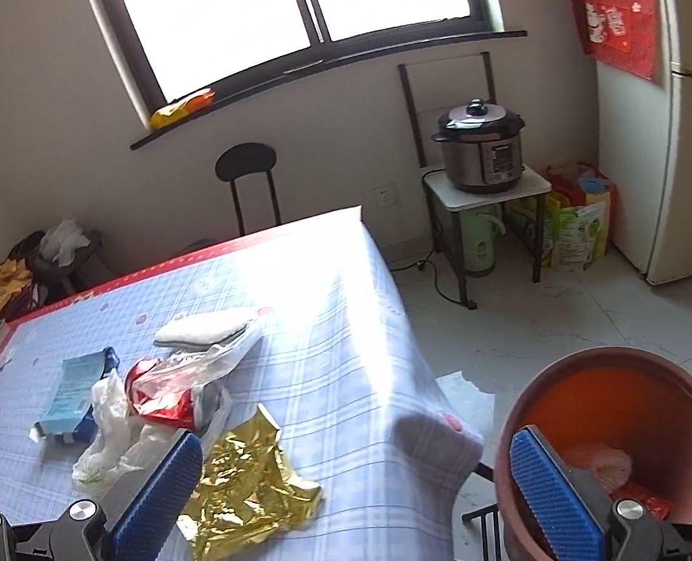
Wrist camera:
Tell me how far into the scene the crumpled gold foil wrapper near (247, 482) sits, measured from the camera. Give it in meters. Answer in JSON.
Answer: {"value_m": 0.29}
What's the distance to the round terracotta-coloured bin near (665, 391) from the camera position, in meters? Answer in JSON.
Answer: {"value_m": 0.30}
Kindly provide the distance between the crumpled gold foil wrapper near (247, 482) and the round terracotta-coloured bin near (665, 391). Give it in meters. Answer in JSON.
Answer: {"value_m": 0.44}
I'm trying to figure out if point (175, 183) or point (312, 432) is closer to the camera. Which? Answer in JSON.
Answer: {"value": "point (312, 432)"}
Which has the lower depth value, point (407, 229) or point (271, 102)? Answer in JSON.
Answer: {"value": "point (271, 102)"}
